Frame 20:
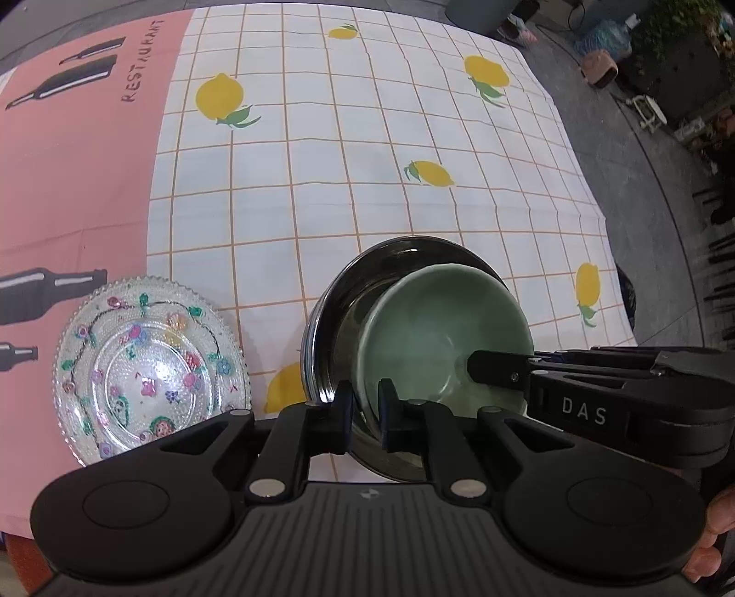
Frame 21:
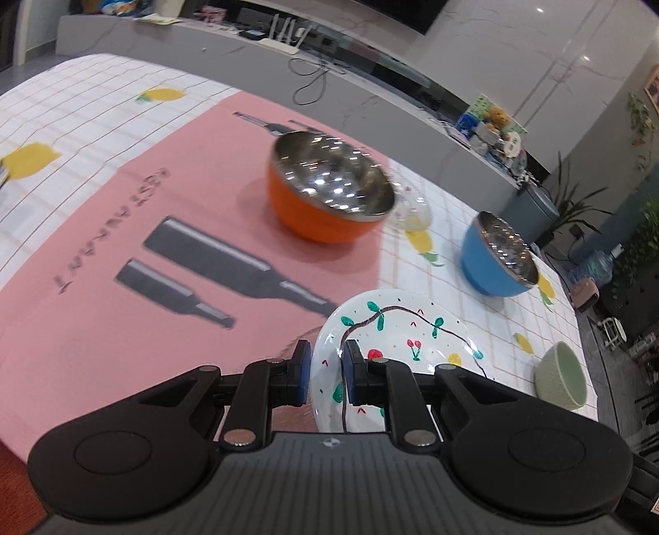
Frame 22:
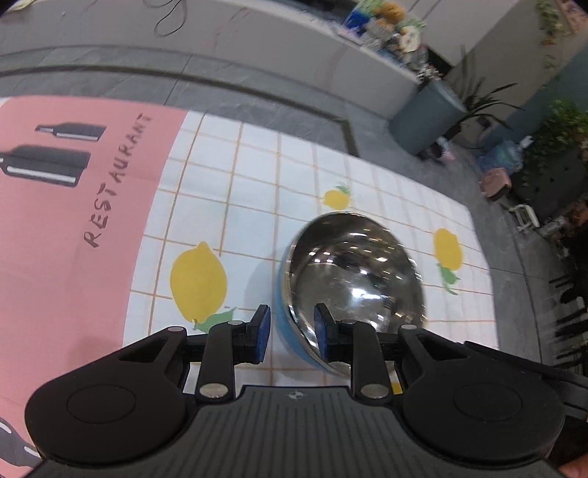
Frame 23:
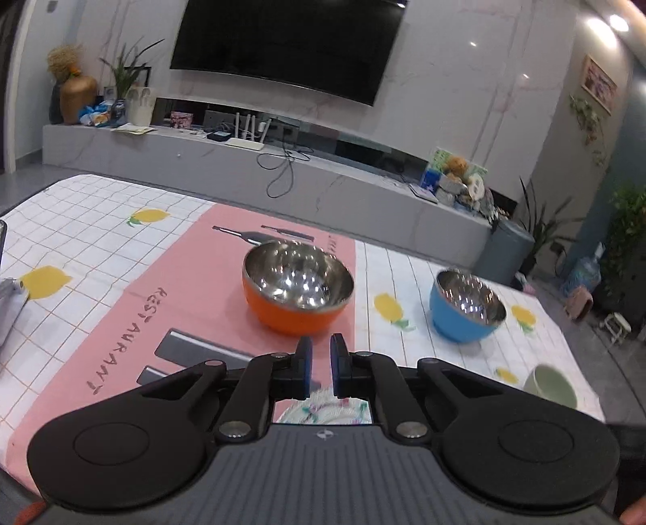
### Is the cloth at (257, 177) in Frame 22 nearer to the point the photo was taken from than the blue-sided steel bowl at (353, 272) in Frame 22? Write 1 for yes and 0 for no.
0

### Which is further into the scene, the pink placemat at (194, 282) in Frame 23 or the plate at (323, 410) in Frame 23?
pink placemat

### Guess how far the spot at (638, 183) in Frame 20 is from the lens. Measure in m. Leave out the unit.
1.264

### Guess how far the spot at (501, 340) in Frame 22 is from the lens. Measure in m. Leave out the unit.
1.059

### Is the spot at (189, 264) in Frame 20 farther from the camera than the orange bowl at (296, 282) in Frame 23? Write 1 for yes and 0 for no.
0

